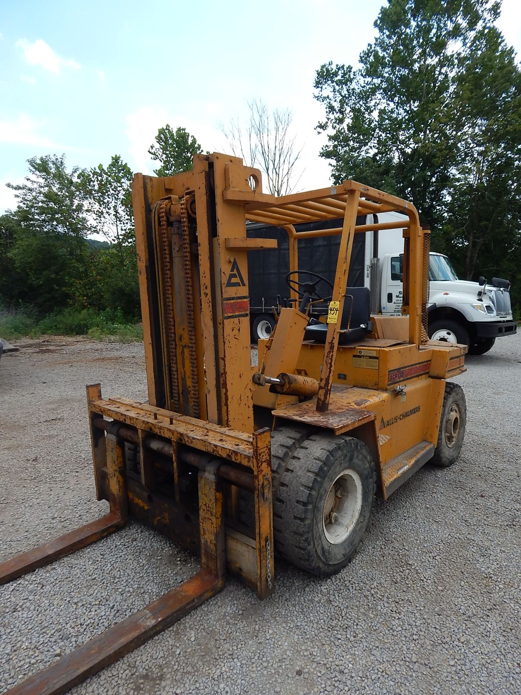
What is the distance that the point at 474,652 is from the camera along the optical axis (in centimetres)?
211

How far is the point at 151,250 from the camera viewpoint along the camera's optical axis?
112 inches

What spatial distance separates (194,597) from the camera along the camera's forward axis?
2.29 metres

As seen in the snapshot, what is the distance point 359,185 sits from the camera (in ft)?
9.11

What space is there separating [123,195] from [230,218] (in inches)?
737

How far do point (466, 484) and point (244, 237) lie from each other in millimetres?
3110

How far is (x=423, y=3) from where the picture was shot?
20281mm

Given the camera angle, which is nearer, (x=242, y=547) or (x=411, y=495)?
(x=242, y=547)

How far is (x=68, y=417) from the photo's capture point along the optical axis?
20.2 feet

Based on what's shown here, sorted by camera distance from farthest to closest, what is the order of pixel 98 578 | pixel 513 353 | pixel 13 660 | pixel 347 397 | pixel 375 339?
pixel 513 353 → pixel 375 339 → pixel 347 397 → pixel 98 578 → pixel 13 660

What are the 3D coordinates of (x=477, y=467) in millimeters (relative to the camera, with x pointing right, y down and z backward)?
(2196, 1211, -4379)

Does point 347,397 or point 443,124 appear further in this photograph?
point 443,124

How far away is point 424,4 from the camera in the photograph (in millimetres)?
20281

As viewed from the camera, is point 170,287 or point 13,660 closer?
point 13,660

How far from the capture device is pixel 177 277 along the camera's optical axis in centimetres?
277

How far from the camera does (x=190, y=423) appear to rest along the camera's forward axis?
2637 mm

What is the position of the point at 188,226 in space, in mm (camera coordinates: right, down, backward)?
(-434, -730, -2615)

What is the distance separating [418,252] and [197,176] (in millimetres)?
2029

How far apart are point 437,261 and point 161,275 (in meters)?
9.36

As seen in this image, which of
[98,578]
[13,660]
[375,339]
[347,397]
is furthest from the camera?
[375,339]

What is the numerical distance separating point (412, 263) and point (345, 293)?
31.4 inches

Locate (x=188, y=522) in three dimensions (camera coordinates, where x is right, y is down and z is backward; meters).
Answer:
(-0.44, 1.07, -2.63)

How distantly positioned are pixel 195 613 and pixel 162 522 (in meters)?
0.64
